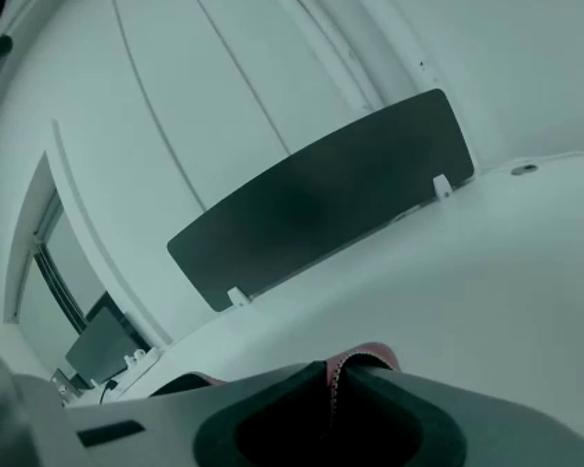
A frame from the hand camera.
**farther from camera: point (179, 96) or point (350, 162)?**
Farther: point (179, 96)

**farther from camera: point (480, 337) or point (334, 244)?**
Farther: point (334, 244)

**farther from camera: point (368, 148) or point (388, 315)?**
Farther: point (368, 148)

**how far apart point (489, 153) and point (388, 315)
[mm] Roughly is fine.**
About 625 millimetres, straight-line.

